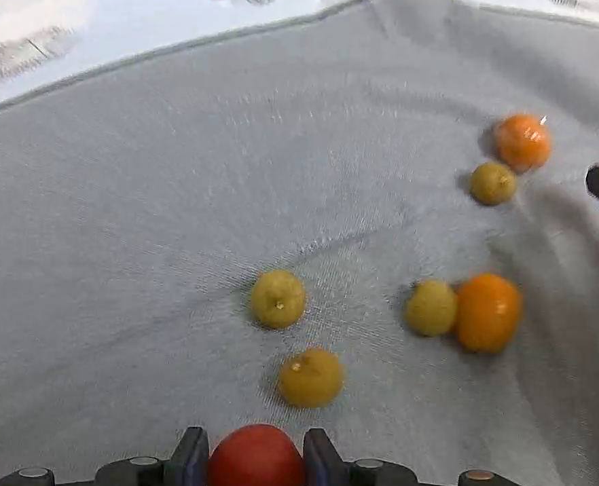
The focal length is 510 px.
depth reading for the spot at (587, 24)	44.7 cm
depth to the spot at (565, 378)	22.9 cm
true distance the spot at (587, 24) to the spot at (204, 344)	51.1 cm
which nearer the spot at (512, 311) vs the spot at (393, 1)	The spot at (512, 311)
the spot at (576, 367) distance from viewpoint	23.3 cm
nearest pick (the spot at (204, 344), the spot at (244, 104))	The spot at (204, 344)
